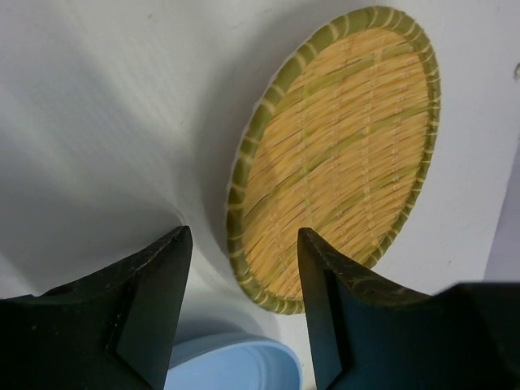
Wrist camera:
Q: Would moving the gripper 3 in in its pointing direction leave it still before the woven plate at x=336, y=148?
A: No
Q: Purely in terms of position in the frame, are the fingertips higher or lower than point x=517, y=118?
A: The fingertips are lower in the frame.
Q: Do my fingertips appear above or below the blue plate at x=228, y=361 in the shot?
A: In the shot, the fingertips are above the blue plate at x=228, y=361.
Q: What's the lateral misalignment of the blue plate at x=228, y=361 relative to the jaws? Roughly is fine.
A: For the blue plate at x=228, y=361: 1 cm left.
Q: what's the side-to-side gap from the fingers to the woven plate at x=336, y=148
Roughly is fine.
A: Should be 5 cm right.
